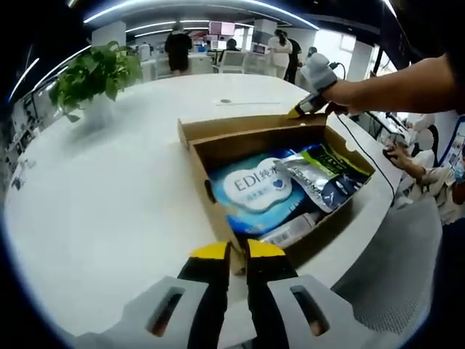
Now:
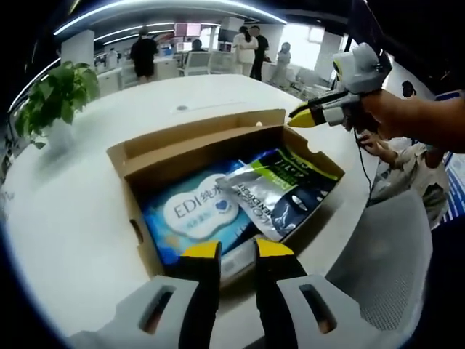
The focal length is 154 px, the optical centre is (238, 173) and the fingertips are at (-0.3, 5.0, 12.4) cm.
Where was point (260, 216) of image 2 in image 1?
[313, 194]
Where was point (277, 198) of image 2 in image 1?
[325, 181]
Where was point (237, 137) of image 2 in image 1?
[288, 129]
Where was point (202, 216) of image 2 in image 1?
[261, 190]
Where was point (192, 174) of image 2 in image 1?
[251, 156]
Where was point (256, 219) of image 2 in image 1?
[310, 194]
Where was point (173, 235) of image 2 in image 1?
[232, 206]
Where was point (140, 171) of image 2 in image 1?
[207, 145]
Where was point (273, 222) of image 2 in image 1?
[323, 199]
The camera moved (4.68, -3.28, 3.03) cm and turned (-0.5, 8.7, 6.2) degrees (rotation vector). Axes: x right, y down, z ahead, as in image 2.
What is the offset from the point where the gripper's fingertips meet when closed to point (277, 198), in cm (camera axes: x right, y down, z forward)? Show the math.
Same point in image 1: (325, 181)
Lens distortion: large, but it mostly cancels out here
Without the rotation = (325, 181) rotated by (0.5, -8.7, -6.2) degrees = (297, 172)
Parallax in y = 172 - 198 = -26 px
Pixels from centre = 172 - 173 = -1 px
Depth = (focal length * move down - pixels from centre * move ahead) / parallax = (154 * (-3.28) - (-1) * 3.03) / (-26) = (-505.12 - (-3.03)) / (-26) = -502.09 / (-26) = 19.3 cm
Right of the camera: about 5.2 cm
Down from the camera: about 3.2 cm
Offset = (right, down, depth) - fingertips = (5.2, 3.2, 19.3) - (-0.3, 5.0, 12.4) = (5.5, -1.8, 6.9) cm
Between the fingers? no
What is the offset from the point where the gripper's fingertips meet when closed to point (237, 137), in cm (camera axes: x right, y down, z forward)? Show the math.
Same point in image 1: (288, 129)
Lens distortion: too large to triangulate
Depth: about 23.1 cm
Right of the camera: about -0.1 cm
Down from the camera: about -5.6 cm
Offset = (right, down, depth) - fingertips = (-0.1, -5.6, 23.1) - (-0.3, 5.0, 12.4) = (0.2, -10.6, 10.7) cm
Between the fingers? no
